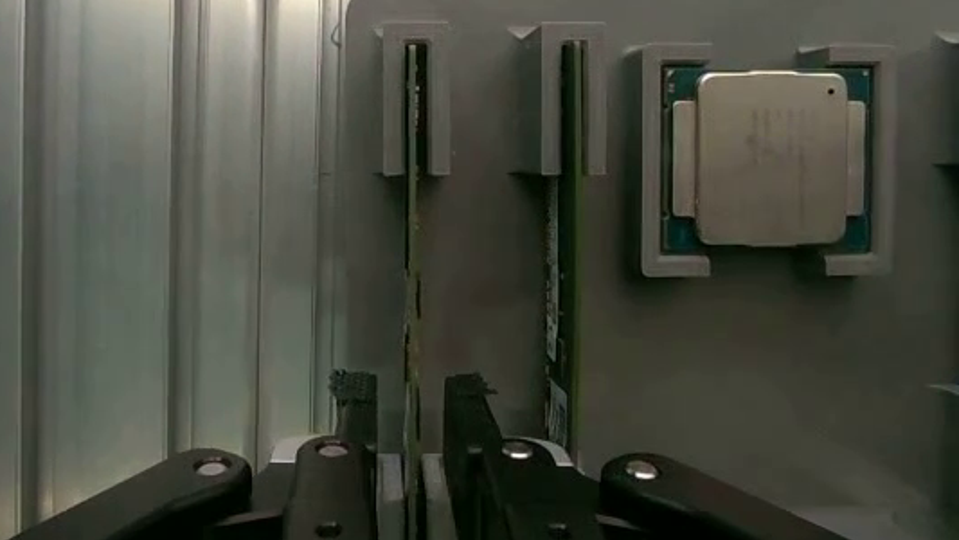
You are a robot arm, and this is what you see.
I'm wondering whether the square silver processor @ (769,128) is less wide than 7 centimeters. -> Yes.
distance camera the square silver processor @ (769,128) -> Maybe 17.3 centimeters.
